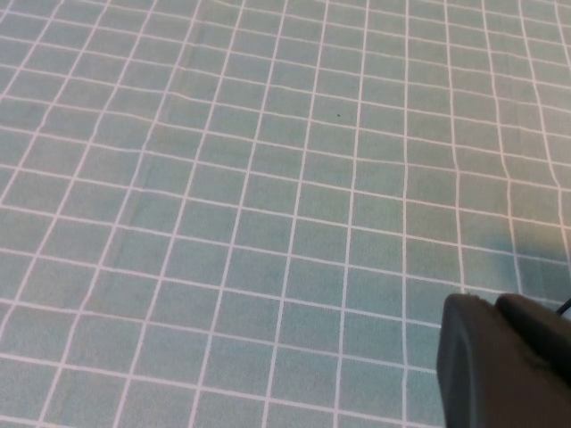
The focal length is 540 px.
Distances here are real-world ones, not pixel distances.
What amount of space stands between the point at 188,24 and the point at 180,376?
396mm

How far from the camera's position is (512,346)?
3.40 inches

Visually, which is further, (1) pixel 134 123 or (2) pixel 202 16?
(2) pixel 202 16

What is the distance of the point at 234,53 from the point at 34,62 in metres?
0.199

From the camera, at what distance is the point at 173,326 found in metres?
0.396

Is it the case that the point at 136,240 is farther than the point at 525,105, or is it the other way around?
the point at 525,105

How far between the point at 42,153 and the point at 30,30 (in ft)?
0.577

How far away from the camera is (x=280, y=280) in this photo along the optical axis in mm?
426

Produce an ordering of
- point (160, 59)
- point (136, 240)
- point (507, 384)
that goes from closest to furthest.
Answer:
point (507, 384), point (136, 240), point (160, 59)

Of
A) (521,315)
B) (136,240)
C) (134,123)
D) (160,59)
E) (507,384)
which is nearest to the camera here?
(507,384)

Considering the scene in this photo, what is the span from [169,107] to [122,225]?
14.2 cm

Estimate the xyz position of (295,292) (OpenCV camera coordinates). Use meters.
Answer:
(0.011, 0.052, 0.422)

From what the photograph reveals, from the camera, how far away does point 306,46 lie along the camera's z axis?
0.595m

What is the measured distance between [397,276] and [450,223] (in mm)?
77

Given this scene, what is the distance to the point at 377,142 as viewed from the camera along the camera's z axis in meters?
0.522

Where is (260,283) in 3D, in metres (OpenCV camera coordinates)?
(-0.017, 0.045, 0.422)

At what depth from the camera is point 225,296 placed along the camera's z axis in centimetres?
41.4

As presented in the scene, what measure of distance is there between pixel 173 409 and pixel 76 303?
0.109 metres

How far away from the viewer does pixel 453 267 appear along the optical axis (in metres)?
0.447

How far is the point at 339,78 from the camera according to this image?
1.873 ft

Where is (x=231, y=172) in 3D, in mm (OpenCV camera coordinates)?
(-45, -48, 484)

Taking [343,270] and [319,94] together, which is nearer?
[343,270]

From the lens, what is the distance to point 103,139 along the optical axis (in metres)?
0.492
